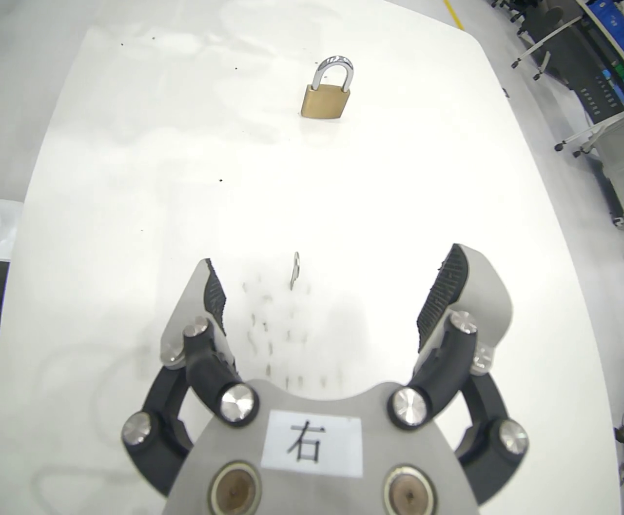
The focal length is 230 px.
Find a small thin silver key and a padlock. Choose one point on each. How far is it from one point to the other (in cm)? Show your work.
Small thin silver key: at (295, 270), depth ≈ 19.1 cm
Padlock: at (326, 95), depth ≈ 22.6 cm
Gap across the image ≈ 17.1 cm
Depth gap = 22.6 − 19.1 = 3.5 cm
Total distance = √(gap across the image² + depth gap²) = √(17.1² + 3.5²) = 17.5 cm
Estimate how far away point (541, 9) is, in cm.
235.4
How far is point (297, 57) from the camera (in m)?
0.272
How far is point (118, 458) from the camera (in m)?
0.124
